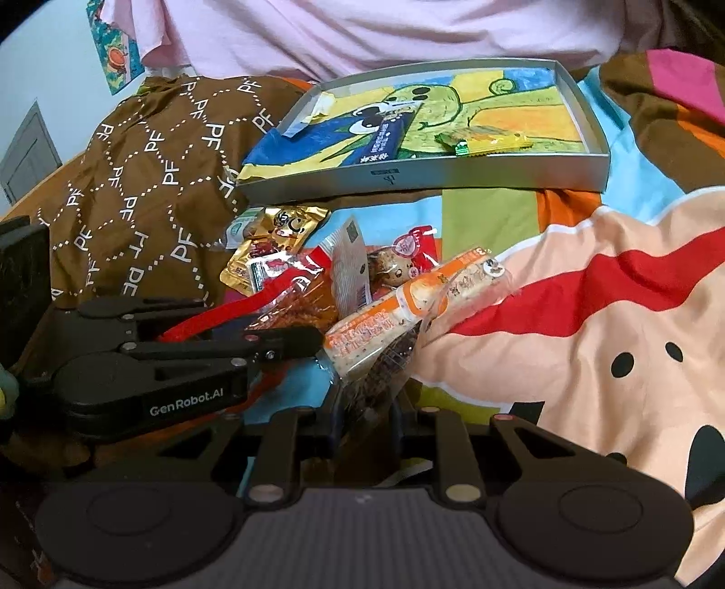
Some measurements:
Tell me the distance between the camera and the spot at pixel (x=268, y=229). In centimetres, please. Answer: 29.3 cm.
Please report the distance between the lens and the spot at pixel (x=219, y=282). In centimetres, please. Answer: 29.9 cm.
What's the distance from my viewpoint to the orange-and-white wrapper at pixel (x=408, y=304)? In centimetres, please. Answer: 20.7 cm.
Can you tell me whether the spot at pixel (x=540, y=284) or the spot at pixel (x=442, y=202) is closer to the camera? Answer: The spot at pixel (x=540, y=284).
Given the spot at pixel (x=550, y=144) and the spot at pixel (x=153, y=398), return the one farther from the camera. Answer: The spot at pixel (x=550, y=144).
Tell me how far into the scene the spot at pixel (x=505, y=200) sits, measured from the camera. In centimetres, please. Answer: 23.8 cm.
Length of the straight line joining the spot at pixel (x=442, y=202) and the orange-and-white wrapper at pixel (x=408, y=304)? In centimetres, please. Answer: 10.7 cm.
